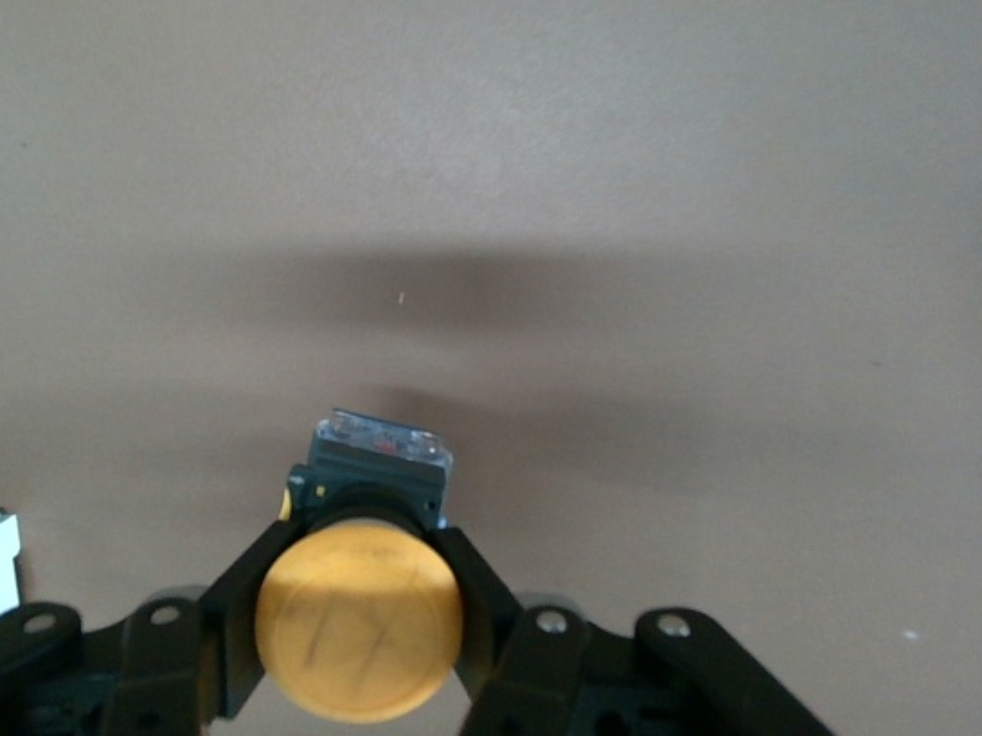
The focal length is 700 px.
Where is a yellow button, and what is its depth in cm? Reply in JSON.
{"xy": [360, 605], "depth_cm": 12.4}
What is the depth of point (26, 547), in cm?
28.7
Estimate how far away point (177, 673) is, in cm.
9.4
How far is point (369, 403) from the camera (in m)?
0.266
